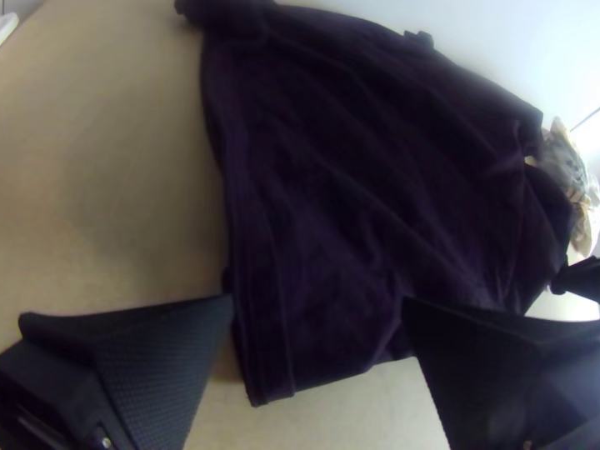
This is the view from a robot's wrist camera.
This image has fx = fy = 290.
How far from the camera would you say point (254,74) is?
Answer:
It's roughly 22.6 cm from the lens.
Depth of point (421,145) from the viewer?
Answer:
26.5 cm or so.
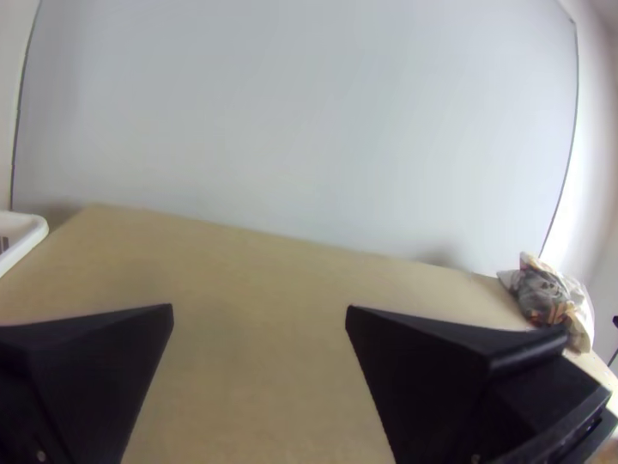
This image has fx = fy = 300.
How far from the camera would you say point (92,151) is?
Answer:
It's roughly 54.3 cm from the lens.
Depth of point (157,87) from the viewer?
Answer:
53.1 cm or so.
